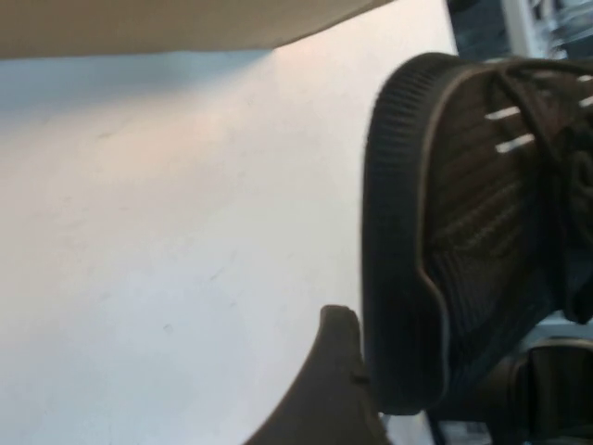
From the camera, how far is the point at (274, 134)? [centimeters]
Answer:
41.7
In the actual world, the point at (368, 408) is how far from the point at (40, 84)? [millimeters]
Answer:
262
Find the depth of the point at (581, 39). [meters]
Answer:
1.087
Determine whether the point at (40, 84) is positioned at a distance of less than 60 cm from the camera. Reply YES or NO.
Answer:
YES
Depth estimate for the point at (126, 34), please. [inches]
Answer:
10.9
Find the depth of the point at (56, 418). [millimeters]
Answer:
262
